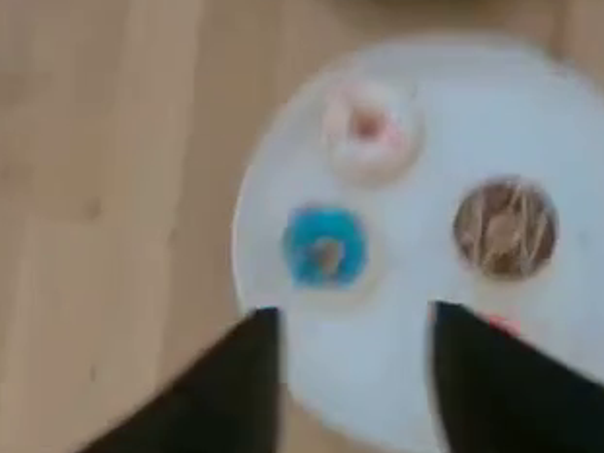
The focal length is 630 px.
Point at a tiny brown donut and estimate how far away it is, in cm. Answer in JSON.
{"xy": [505, 226], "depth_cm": 31.4}
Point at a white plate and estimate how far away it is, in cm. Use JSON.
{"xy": [523, 119], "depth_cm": 32.0}
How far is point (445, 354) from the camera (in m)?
0.095
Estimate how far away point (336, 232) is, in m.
0.311
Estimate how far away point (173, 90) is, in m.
0.367
